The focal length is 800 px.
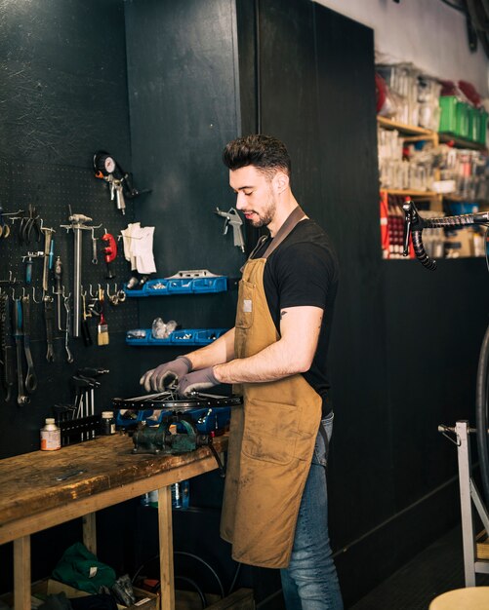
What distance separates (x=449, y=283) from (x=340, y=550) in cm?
193

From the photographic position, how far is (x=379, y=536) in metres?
3.93

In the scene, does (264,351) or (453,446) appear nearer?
(264,351)

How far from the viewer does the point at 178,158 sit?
3.31 meters

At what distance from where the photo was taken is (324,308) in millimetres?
2541

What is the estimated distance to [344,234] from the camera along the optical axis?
3.78m

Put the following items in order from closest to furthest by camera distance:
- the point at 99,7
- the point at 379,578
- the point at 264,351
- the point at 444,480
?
the point at 264,351 → the point at 99,7 → the point at 379,578 → the point at 444,480

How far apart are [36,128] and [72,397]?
1.04m

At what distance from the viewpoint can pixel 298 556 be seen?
2.58 m

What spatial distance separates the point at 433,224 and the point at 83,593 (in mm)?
1710

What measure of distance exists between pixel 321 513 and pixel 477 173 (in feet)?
12.0

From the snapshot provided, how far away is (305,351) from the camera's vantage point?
2.44 meters

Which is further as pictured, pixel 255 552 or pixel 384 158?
pixel 384 158

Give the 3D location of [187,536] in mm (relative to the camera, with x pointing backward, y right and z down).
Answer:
(-3217, -227, 928)

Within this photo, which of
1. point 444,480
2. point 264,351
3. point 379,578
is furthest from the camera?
point 444,480

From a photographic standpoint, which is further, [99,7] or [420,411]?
[420,411]

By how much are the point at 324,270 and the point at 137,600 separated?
55.1 inches

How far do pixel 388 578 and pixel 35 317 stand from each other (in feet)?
7.28

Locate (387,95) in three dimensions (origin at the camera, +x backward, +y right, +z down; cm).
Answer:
(-465, 83, -122)

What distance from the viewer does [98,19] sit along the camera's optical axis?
3301 mm

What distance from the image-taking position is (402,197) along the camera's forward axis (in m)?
4.93

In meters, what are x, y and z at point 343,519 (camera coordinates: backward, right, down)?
(-3.65, 0.45, 0.98)

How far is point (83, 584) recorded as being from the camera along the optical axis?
279cm
